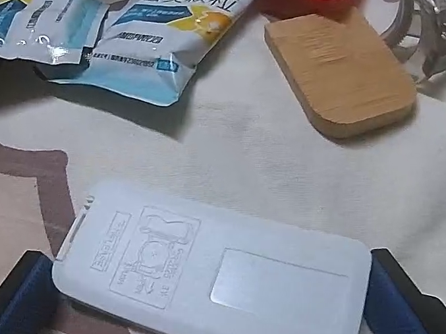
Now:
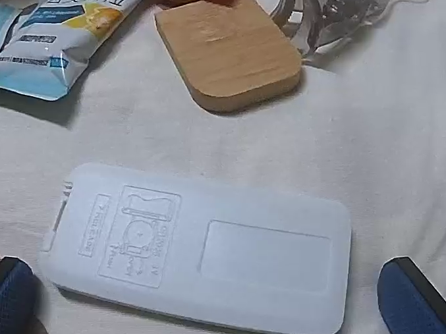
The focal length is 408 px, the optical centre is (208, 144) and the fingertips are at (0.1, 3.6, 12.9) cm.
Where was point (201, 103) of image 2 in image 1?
[319, 127]
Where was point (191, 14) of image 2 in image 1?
[304, 29]
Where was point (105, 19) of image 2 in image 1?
[215, 24]
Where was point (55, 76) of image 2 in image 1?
[162, 80]
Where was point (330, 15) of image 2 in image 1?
[445, 43]
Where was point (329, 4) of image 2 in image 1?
[440, 30]
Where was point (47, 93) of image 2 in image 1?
[155, 97]
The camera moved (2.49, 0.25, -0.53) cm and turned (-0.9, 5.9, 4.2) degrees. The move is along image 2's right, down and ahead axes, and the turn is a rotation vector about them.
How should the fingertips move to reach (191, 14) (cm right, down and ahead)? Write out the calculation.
Match in image 1: (304, 29)
Lens distortion: too large to triangulate
Depth ≈ 15.7 cm
Right of the camera ≈ -0.7 cm
Down from the camera ≈ -5.2 cm
From the fingertips = (right, down, depth) − fingertips = (-0.7, -5.2, 15.7) − (0.1, 3.6, 12.9) = (-0.8, -8.8, 2.8) cm
Between the fingers? no
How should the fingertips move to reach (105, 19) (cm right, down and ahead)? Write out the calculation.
Match in image 1: (215, 24)
Lens distortion: too large to triangulate
Depth ≈ 15.3 cm
Right of the camera ≈ -4.1 cm
Down from the camera ≈ -5.0 cm
From the fingertips = (right, down, depth) − fingertips = (-4.1, -5.0, 15.3) − (0.1, 3.6, 12.9) = (-4.2, -8.6, 2.4) cm
Between the fingers? no
